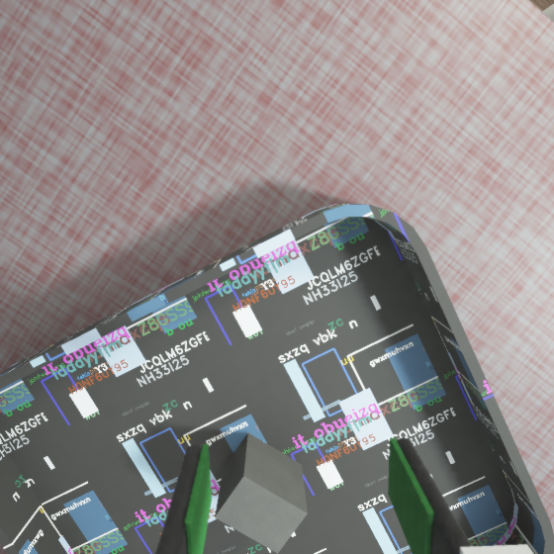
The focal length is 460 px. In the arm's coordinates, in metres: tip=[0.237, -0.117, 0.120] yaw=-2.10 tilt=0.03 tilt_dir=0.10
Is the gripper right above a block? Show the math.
Block: at (262, 494)
Spot straight below the gripper: (288, 359)
Gap right in the image ~ -0.016 m
Gap up in the image ~ -0.056 m
Image right, in the arm's axes = (cos(yaw), sin(yaw)) = (cos(-2.10), sin(-2.10)) = (-0.505, -0.863)
Image up, in the arm's axes = (-sin(yaw), cos(yaw)) = (0.863, -0.505)
Move = gap right * image right + gap up * image up = -0.016 * (-0.505, -0.863) + (-0.056) * (0.863, -0.505) = (-0.040, 0.042) m
New position = tip + move = (0.237, -0.117) + (-0.040, 0.042) = (0.197, -0.075) m
Distance to move = sqrt((-0.040)**2 + 0.042**2) = 0.058 m
Lined up (within 0.02 m)? 0.058 >= 0.02, so no
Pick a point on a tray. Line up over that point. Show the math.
Tray: at (275, 374)
Spot straight below the gripper: (288, 359)
Gap right in the image ~ -0.007 m
Gap up in the image ~ -0.009 m
Image right, in the arm's axes = (cos(yaw), sin(yaw)) = (cos(-2.10), sin(-2.10)) = (-0.505, -0.863)
Image up, in the arm's axes = (-sin(yaw), cos(yaw)) = (0.863, -0.505)
Move = gap right * image right + gap up * image up = -0.007 * (-0.505, -0.863) + (-0.009) * (0.863, -0.505) = (-0.004, 0.011) m
New position = tip + move = (0.237, -0.117) + (-0.004, 0.011) = (0.233, -0.106) m
Distance to move = sqrt((-0.004)**2 + 0.011**2) = 0.012 m
Lined up before moving (within 0.02 m)? 0.012 < 0.02, so yes
